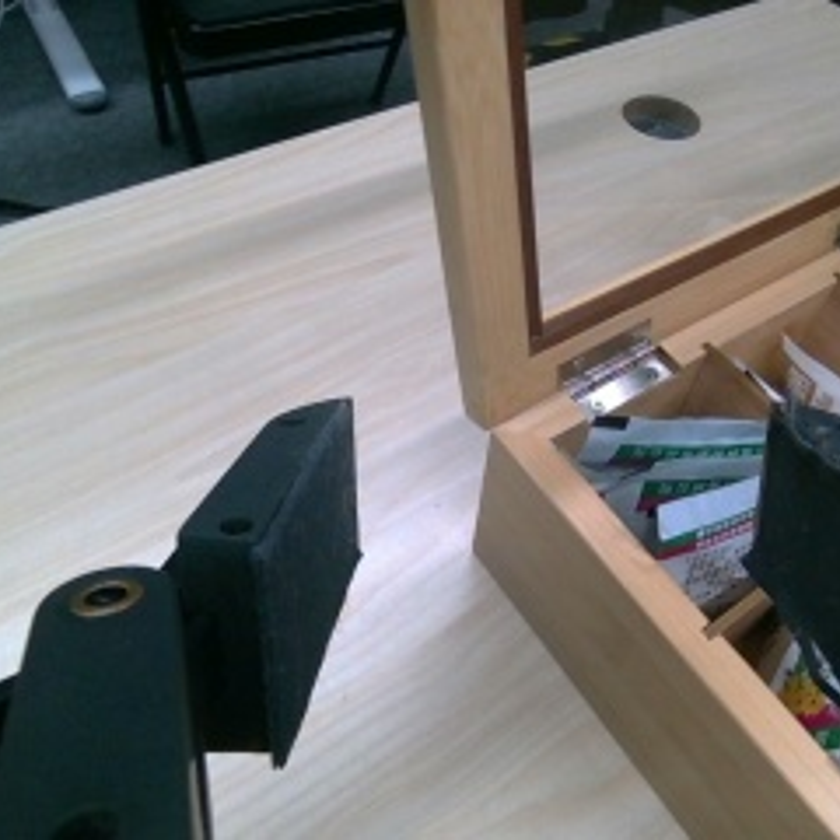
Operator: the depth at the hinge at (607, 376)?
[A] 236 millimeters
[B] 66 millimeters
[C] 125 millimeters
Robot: [A]
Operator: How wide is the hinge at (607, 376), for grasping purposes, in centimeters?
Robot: 1.7 centimeters
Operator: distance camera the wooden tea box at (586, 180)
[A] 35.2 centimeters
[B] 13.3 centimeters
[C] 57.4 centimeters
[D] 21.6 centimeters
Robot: [D]
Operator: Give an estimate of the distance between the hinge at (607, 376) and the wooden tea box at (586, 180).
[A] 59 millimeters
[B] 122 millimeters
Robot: [A]
